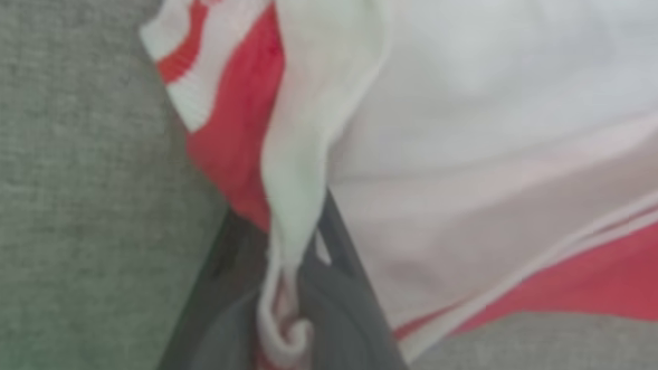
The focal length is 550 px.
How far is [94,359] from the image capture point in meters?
0.088

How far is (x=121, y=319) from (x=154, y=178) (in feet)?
0.077

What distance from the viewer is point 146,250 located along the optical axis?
0.287ft

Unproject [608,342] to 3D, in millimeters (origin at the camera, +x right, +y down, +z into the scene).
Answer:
(71, 40, 146)

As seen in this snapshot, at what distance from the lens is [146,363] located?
92 millimetres

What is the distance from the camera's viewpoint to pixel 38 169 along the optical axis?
0.256 ft

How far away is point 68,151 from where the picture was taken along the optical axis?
7.9 cm

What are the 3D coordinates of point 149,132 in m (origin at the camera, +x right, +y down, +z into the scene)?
(-0.028, -0.008, 0.084)

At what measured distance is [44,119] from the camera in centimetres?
7.7

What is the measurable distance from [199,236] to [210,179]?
0.033 ft

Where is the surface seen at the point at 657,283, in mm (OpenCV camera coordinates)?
(86, 26, 149)

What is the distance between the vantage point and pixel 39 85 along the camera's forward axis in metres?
0.076

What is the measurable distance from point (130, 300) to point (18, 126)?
0.032m

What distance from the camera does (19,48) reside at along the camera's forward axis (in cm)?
7.4

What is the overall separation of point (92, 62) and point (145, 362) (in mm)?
50

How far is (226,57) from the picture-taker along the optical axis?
8.5 cm
